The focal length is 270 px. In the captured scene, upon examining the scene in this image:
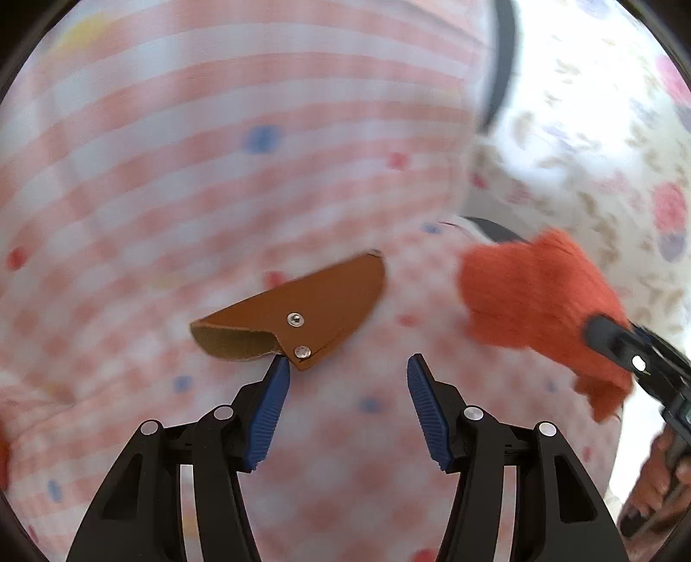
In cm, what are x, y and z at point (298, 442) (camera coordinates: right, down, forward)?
(-2.3, 6.9, 10.9)

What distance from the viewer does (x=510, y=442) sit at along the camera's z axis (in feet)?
0.204

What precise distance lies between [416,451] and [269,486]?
0.245 feet

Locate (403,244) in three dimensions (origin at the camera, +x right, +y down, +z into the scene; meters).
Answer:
(0.047, -0.042, 0.221)

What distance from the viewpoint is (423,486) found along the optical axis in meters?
0.105

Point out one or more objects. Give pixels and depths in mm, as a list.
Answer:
- riveted brown leather sheath [302, 313]: 131 mm
- gingham cloth [172, 172]: 81 mm

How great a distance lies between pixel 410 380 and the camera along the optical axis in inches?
4.41

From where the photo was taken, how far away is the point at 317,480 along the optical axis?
0.098 m

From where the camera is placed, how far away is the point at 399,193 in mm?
199

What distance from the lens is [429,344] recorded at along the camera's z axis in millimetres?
166

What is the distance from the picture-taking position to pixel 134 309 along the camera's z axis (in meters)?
0.111

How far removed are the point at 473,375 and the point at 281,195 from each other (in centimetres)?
16.1

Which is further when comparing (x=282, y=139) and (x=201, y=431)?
(x=282, y=139)

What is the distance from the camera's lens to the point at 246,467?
0.060 metres

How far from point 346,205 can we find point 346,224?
1.4 cm

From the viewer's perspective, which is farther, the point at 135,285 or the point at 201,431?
the point at 135,285

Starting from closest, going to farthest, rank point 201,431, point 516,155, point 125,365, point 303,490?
point 201,431, point 303,490, point 125,365, point 516,155

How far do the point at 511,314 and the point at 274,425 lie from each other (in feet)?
0.432
